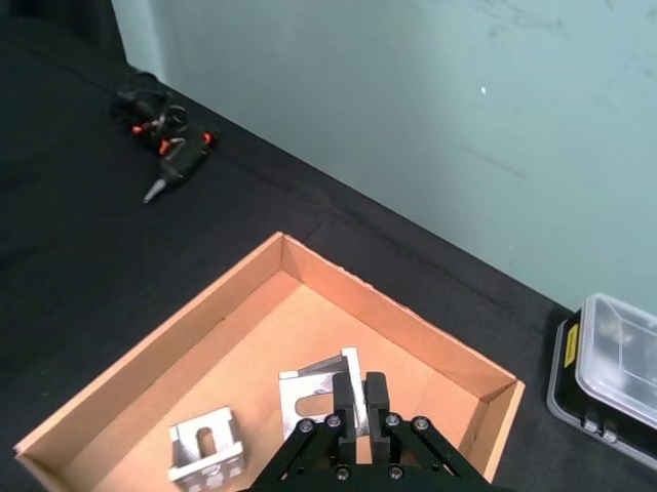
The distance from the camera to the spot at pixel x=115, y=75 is 506 mm.
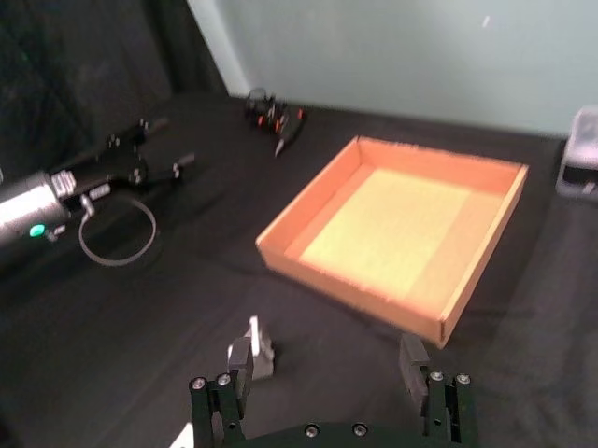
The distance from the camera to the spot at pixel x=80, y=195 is 389 mm.
